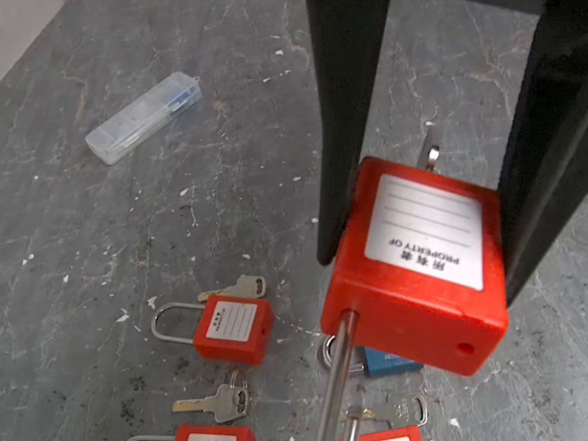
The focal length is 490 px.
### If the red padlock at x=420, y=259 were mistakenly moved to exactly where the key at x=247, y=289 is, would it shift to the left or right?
left

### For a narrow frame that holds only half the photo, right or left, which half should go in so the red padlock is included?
right

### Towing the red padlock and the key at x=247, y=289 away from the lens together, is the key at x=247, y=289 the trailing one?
no

